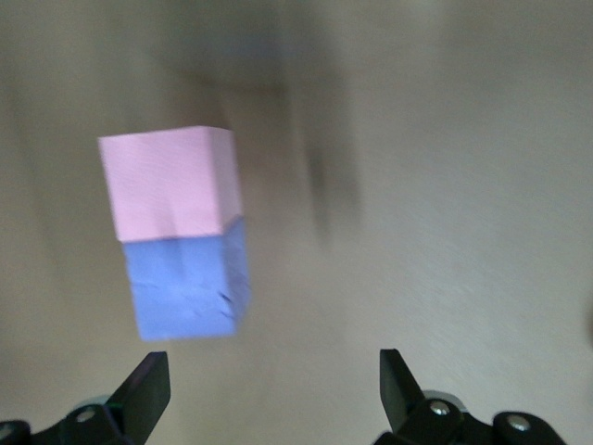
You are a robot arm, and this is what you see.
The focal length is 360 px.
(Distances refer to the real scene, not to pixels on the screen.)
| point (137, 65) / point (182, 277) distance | 154 millimetres |
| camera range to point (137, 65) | 248 millimetres |
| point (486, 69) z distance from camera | 220 millimetres |
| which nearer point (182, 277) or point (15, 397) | Point (182, 277) |
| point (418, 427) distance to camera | 94 millimetres |
